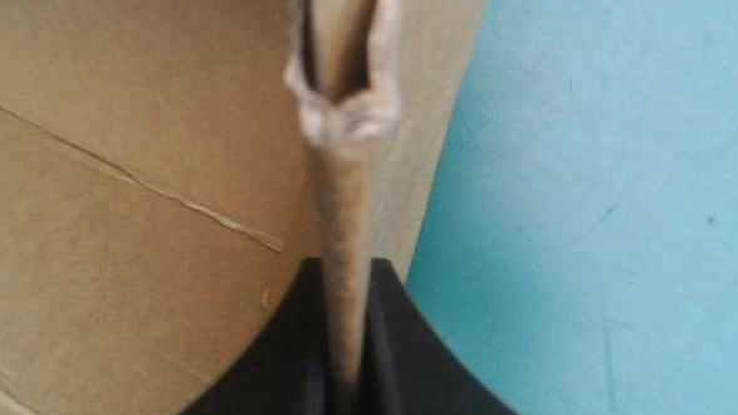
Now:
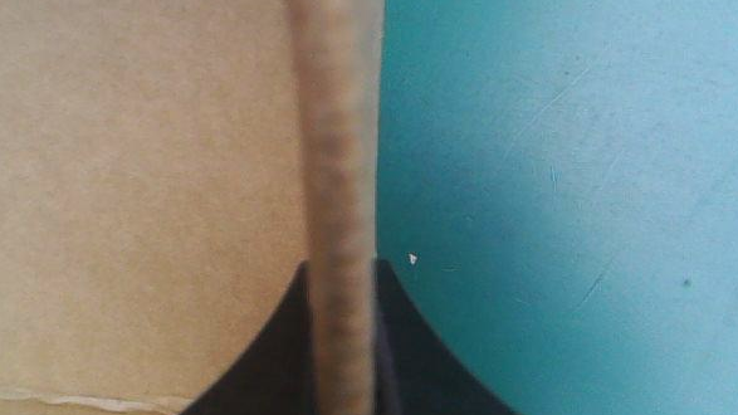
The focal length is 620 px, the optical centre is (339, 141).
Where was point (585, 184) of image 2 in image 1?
[603, 95]
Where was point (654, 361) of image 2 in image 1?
[657, 305]
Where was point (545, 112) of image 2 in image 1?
[565, 4]
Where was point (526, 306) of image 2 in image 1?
[515, 233]
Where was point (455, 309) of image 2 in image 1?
[430, 232]
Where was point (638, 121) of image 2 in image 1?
[676, 25]
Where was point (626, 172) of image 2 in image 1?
[654, 86]
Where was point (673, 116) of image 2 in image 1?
[718, 23]
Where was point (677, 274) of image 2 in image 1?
[696, 209]
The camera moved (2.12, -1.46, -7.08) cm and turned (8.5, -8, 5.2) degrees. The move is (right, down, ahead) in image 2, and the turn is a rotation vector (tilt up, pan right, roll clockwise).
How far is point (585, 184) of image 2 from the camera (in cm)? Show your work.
In image 1: (603, 95)
Lens distortion: small
Without the rotation = (603, 95) rotated by (-8.5, 8, -5.2) degrees = (710, 158)
Disparity in x = 710 - 585 = 125 px
Pixels from centre = 710 - 339 = 371 px
Depth = (focal length × move right - pixels from centre × move ahead) / disparity = (620 × 2.12 - 371 × (-7.08)) / 125 = (1314.4 - (-2626.68)) / 125 = 3941.08 / 125 = 31.5 cm
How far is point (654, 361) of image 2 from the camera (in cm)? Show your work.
In image 1: (657, 305)
Lens distortion: small
Without the rotation = (657, 305) rotated by (-8.5, 8, -5.2) degrees = (817, 390)
Disparity in x = 817 - 654 = 163 px
Pixels from centre = 817 - 339 = 478 px
Depth = (focal length × move right - pixels from centre × move ahead) / disparity = (620 × 2.12 - 478 × (-7.08)) / 163 = (1314.4 - (-3384.24)) / 163 = 4698.64 / 163 = 28.8 cm
